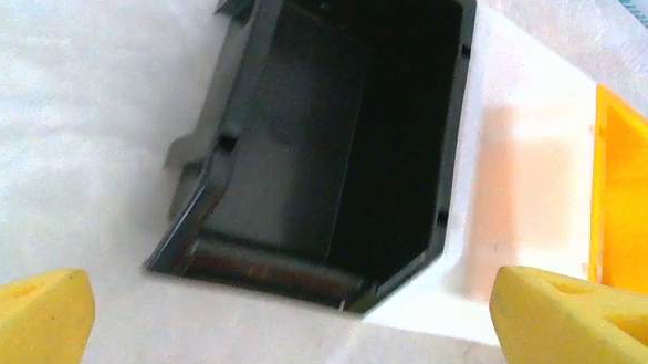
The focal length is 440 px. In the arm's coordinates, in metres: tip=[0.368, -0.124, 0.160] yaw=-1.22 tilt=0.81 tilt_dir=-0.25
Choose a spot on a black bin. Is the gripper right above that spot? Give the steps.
Black bin: at (304, 125)
Spot straight below the gripper: (167, 253)
Offset right in the picture ~ 0.091 m
Offset up in the picture ~ 0.067 m
Picture right, in the arm's axes = (cos(yaw), sin(yaw)) = (cos(-1.22), sin(-1.22)) = (0.344, -0.939)
Picture up, in the arm's axes = (-sin(yaw), cos(yaw)) = (0.939, 0.344)
Move = offset right * picture right + offset up * picture up = 0.091 * (0.344, -0.939) + 0.067 * (0.939, 0.344) = (0.094, -0.062) m
Target = tip + move = (0.368, -0.124) + (0.094, -0.062) = (0.462, -0.186) m
Distance to move = sqrt(0.094**2 + (-0.062)**2) = 0.113 m
Lined up (within 0.02 m)? 0.113 >= 0.02, so no
